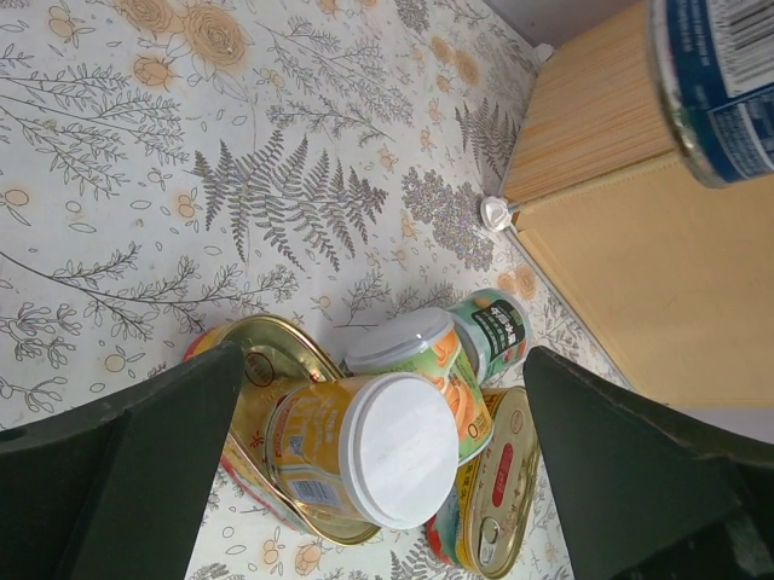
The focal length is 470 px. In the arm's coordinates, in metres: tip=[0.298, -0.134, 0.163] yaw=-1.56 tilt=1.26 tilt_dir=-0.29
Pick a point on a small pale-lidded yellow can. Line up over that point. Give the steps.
Small pale-lidded yellow can: pixel (360, 447)
Spot straight below the gripper: (194, 383)
Offset right in the image: about 0.026 m
Offset up in the image: about -0.030 m
Image right, in the arm's axes = (cos(yaw), sin(yaw)) = (cos(-1.56), sin(-1.56)) = (0.011, -1.000)
Image up, in the arm's axes = (-sin(yaw), cos(yaw)) = (1.000, 0.011)
Move = offset right * image right + offset up * image up = 0.026 * (0.011, -1.000) + (-0.030) * (1.000, 0.011) = (-0.030, -0.026) m
Goal = tip + move = (0.298, -0.134) + (-0.030, -0.026) = (0.268, -0.160) m
Distance to move = sqrt((-0.030)^2 + (-0.026)^2) = 0.040 m
Already lined up (within 0.02 m)? 0.040 >= 0.02, so no
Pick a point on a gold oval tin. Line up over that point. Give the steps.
Gold oval tin: pixel (281, 353)
Spot straight below the gripper: (194, 383)
Offset right in the image: about 0.029 m
Offset up in the image: about 0.016 m
Image right, in the arm's axes = (cos(yaw), sin(yaw)) = (cos(-1.56), sin(-1.56)) = (0.011, -1.000)
Image up, in the arm's axes = (-sin(yaw), cos(yaw)) = (1.000, 0.011)
Move = offset right * image right + offset up * image up = 0.029 * (0.011, -1.000) + 0.016 * (1.000, 0.011) = (0.016, -0.029) m
Goal = tip + move = (0.298, -0.134) + (0.016, -0.029) = (0.314, -0.163) m
Distance to move = sqrt(0.016^2 + (-0.029)^2) = 0.033 m
Already lined up (within 0.02 m)? 0.033 >= 0.02, so no
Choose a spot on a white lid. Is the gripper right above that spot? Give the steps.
White lid: pixel (399, 444)
Spot straight below the gripper: (194, 383)
Offset right in the image: about 0.046 m
Offset up in the image: about -0.029 m
Image right, in the arm's axes = (cos(yaw), sin(yaw)) = (cos(-1.56), sin(-1.56)) = (0.011, -1.000)
Image up, in the arm's axes = (-sin(yaw), cos(yaw)) = (1.000, 0.011)
Move = offset right * image right + offset up * image up = 0.046 * (0.011, -1.000) + (-0.029) * (1.000, 0.011) = (-0.028, -0.046) m
Goal = tip + move = (0.298, -0.134) + (-0.028, -0.046) = (0.270, -0.180) m
Distance to move = sqrt((-0.028)^2 + (-0.046)^2) = 0.054 m
Lined up (within 0.02 m)? 0.054 >= 0.02, so no
